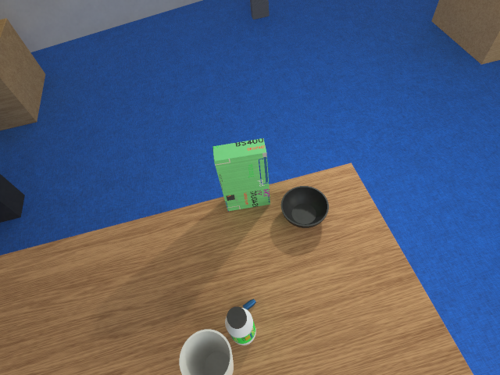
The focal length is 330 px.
(1) depth of the bowl @ (305, 206)
Solution: About 72.2 cm.
(2) Guess how far point (257, 205) is from the lens.
Solution: About 73.3 cm.
(3) Which is farther out, the box @ (243, 173) or the bottle @ (241, 326)?
Solution: The box.
(4) Estimate how far from the lens point (2, 71) is.
Solution: About 180.7 cm.
(5) Quick one: point (44, 55) nearer the lens than point (184, 314)? Answer yes or no.
Solution: No.
